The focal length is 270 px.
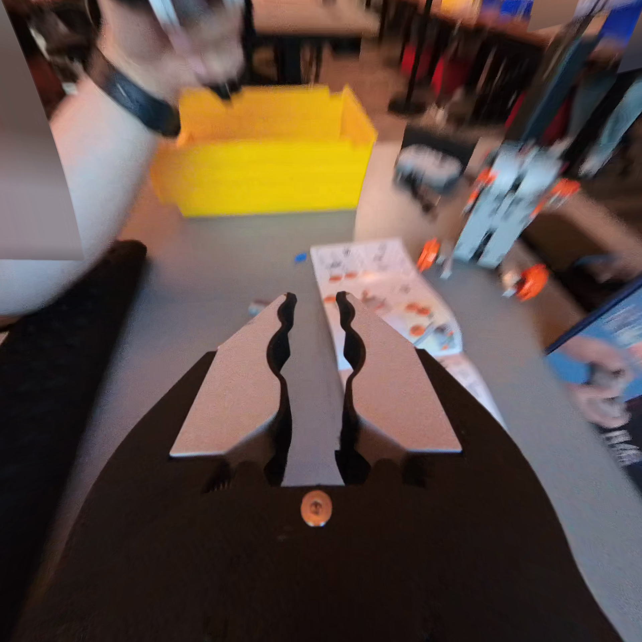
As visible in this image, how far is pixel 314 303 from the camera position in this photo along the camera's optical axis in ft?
1.005

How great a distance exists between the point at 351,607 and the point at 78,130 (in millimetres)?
329

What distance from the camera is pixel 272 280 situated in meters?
0.327

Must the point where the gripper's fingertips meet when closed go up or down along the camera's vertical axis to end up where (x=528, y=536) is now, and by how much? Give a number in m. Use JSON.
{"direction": "down", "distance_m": 0.053}

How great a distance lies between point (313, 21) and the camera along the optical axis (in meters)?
1.122

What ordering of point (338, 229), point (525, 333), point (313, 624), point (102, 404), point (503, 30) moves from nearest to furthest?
point (313, 624) < point (102, 404) < point (525, 333) < point (338, 229) < point (503, 30)

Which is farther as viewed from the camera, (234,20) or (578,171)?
(578,171)

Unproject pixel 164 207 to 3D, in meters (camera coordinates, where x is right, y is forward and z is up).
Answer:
(-0.242, 0.416, 0.175)

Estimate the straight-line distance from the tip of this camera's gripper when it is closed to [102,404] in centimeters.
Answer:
22.2

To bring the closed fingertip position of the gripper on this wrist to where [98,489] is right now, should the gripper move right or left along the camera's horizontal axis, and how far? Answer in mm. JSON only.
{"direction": "left", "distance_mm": 45}

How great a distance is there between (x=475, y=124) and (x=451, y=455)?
341.3 cm

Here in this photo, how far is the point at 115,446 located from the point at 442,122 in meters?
3.340

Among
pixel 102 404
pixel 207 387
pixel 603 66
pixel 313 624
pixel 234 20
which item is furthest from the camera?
pixel 603 66

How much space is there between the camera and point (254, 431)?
0.068m

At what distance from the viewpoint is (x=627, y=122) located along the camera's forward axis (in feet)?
5.642

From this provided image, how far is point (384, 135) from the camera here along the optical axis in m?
2.365

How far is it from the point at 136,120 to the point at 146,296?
0.169 metres

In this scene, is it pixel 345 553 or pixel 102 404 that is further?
pixel 102 404

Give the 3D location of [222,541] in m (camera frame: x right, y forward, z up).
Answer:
(-0.017, 0.046, -0.038)

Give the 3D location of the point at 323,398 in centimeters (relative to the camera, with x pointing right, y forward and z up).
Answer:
(0.3, 24.0, -6.9)

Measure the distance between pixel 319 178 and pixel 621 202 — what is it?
8.199 ft

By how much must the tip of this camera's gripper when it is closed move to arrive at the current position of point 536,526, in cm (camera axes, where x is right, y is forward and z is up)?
(4.2, -10.2, -5.2)

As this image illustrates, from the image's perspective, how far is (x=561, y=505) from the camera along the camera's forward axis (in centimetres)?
19.5

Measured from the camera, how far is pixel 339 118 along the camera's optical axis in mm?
485

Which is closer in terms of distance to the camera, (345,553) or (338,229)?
(345,553)

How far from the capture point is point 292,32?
44.79 inches

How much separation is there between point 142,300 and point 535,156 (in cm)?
44.0
